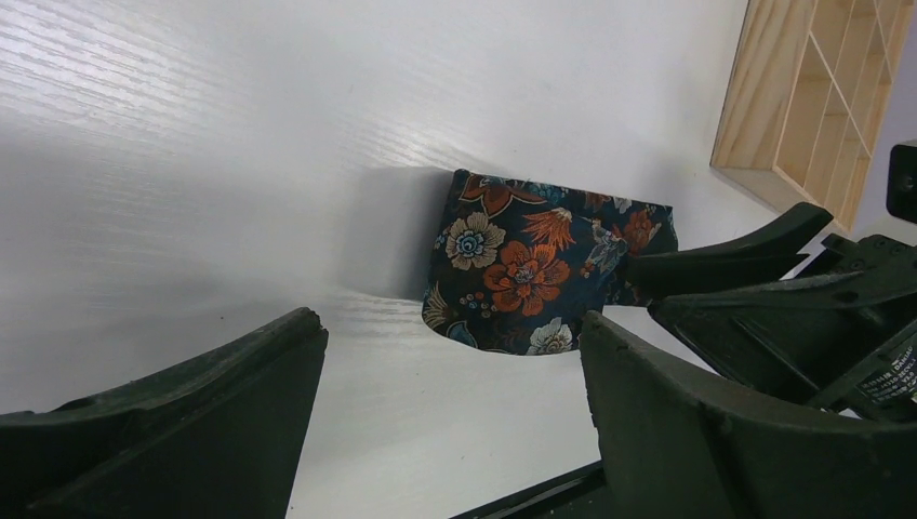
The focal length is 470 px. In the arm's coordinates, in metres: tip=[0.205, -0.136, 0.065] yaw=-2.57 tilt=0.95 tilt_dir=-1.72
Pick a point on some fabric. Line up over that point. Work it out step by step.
Fabric: pixel (536, 243)
Going straight down, the gripper lands at: (356, 280)
Gap right in the image ≈ 0.042 m
Gap up in the image ≈ 0.018 m
Image right, in the arm's axes = (cos(yaw), sin(yaw)) = (cos(-2.57), sin(-2.57)) = (-0.841, -0.541)
Image up, in the arm's axes = (-sin(yaw), cos(yaw)) = (0.541, -0.841)
Move = gap right · image right + gap up · image up = 0.042 · (-0.841, -0.541) + 0.018 · (0.541, -0.841) = (-0.026, -0.038) m
Target = tip + move = (0.205, -0.136) + (-0.026, -0.038) = (0.179, -0.174) m
Distance to move = √((-0.026)² + (-0.038)²) = 0.046 m
Lined up before the move (within 0.02 m)? 0.046 ≥ 0.02, so no
